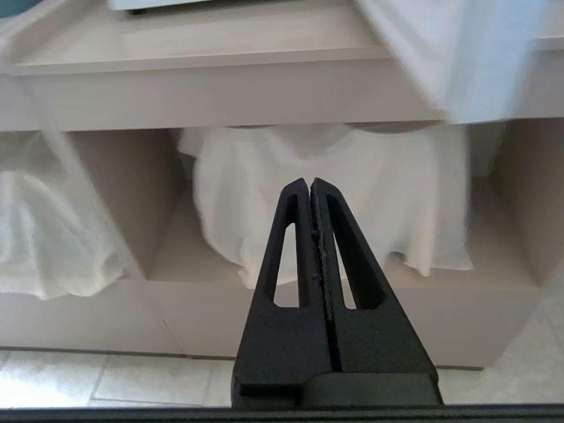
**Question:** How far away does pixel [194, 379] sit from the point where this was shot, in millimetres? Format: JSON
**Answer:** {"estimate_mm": 1078}

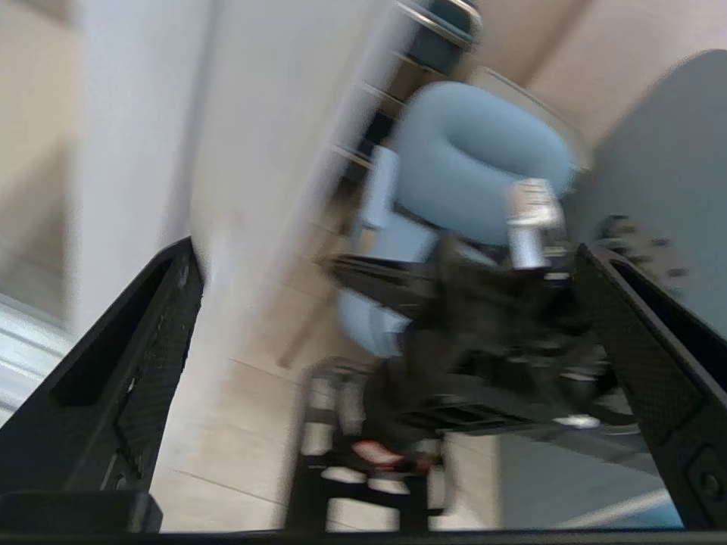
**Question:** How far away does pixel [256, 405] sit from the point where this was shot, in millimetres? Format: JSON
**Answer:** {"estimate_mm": 1422}

